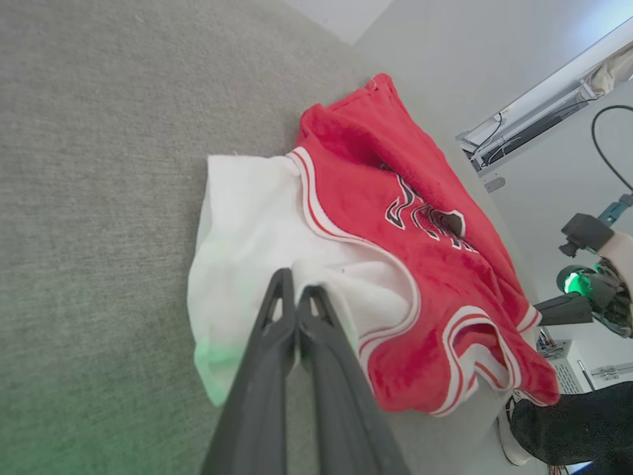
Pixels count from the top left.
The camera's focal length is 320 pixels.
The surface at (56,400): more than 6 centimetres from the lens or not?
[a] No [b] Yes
[b]

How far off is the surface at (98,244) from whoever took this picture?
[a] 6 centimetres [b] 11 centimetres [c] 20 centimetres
[b]

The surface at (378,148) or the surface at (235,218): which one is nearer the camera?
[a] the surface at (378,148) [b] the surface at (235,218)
[b]

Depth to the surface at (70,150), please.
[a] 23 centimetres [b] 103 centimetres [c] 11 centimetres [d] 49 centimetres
[c]

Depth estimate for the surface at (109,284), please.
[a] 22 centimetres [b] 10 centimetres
[b]

